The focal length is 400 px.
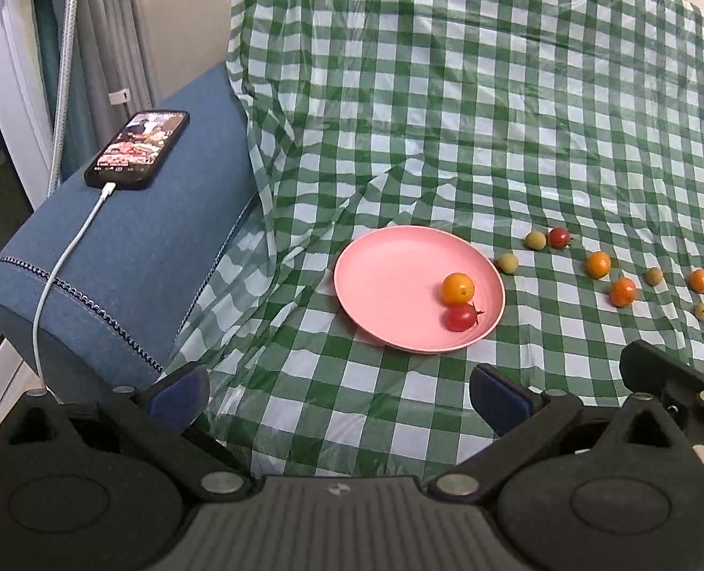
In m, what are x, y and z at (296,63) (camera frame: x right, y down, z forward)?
(-0.093, -0.378, 0.603)

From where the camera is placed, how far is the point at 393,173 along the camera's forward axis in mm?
619

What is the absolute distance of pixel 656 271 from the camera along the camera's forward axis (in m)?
0.469

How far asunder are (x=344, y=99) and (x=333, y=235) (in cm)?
28.0

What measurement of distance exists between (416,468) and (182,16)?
42.77 inches

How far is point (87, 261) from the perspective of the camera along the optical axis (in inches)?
10.75

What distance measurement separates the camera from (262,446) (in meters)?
0.333

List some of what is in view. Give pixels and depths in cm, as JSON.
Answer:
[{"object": "phone", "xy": [138, 149], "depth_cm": 36.3}, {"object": "red tomato", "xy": [460, 317], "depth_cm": 41.7}, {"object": "checked cloth", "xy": [514, 99], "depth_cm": 62.3}, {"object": "blue cushioned armrest", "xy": [138, 243], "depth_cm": 31.4}, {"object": "orange tomato", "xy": [457, 287], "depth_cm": 43.5}, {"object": "pink plate", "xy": [385, 280], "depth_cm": 47.3}]

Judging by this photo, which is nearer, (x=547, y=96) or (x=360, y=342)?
(x=360, y=342)

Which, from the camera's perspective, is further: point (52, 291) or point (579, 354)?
point (579, 354)

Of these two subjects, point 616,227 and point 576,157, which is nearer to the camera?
point 616,227

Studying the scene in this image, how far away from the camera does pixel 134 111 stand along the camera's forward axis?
0.850 meters

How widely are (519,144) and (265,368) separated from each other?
1.870 feet

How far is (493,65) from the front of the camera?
0.610 metres

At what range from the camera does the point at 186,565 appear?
40mm

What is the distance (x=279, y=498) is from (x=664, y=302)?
608mm

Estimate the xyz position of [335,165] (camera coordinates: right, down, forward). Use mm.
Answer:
(-26, -194, 630)

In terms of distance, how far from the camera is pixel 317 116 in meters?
0.640
